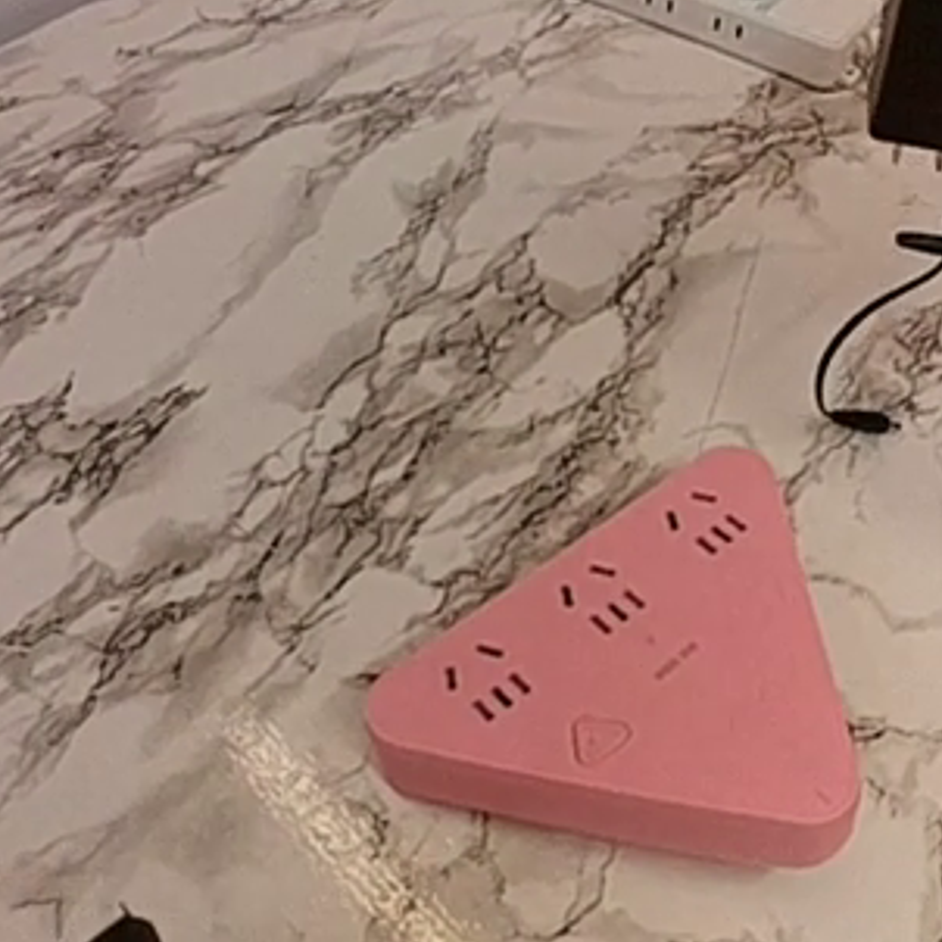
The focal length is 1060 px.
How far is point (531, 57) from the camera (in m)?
0.524
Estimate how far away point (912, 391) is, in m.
0.404
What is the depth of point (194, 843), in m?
0.275
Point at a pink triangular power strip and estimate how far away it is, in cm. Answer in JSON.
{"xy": [637, 697], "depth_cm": 27.6}
